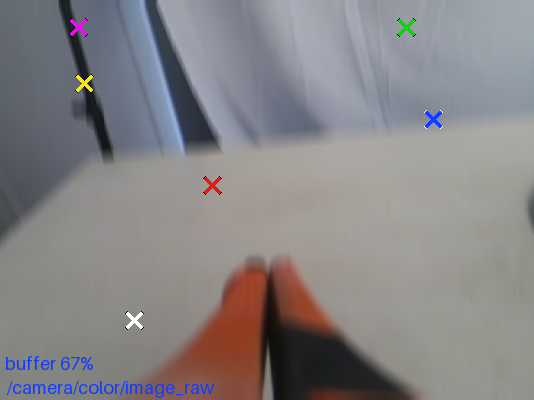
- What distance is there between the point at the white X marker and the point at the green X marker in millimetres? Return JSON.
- {"answer_mm": 622}
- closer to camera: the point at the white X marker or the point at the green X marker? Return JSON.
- {"answer": "point at the white X marker"}
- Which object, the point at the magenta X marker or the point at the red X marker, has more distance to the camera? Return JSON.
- {"answer": "point at the magenta X marker"}
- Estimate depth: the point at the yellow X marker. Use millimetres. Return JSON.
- {"answer_mm": 760}
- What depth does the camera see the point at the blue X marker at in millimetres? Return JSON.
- {"answer_mm": 772}
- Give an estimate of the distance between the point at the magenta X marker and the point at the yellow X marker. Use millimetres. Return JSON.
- {"answer_mm": 196}
